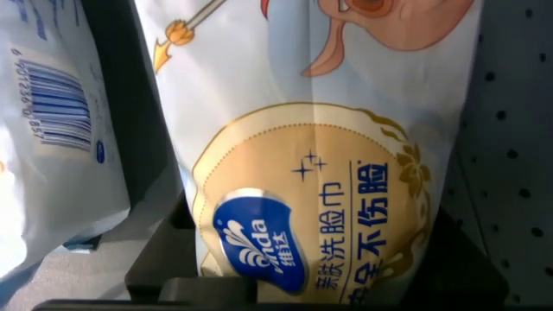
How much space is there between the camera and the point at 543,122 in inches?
6.59

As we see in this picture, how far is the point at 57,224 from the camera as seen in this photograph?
91 millimetres

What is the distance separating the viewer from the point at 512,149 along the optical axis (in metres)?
0.18

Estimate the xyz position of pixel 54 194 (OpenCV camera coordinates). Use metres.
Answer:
(-0.068, 0.012, 0.089)

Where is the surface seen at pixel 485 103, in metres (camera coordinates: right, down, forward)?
(0.143, -0.036, 0.190)

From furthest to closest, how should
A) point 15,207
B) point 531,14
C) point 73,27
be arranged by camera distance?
1. point 531,14
2. point 73,27
3. point 15,207

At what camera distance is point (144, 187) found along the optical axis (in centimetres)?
17.3

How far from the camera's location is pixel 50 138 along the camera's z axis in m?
0.09

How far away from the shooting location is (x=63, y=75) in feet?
0.34

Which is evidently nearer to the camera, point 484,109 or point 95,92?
point 95,92

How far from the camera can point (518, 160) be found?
18.0 cm

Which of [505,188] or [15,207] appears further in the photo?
[505,188]

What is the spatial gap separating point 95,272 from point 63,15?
0.13 m

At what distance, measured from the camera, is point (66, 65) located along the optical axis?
10.6cm

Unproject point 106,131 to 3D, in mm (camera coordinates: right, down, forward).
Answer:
(-77, -12, 132)

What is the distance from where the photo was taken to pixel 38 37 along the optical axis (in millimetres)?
99

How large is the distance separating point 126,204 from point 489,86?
9.33 inches

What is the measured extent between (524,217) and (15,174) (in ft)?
0.84

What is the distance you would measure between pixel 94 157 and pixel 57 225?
0.03 meters

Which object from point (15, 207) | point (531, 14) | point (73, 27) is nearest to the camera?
point (15, 207)

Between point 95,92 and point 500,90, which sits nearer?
point 95,92

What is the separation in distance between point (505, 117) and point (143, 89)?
23.3cm
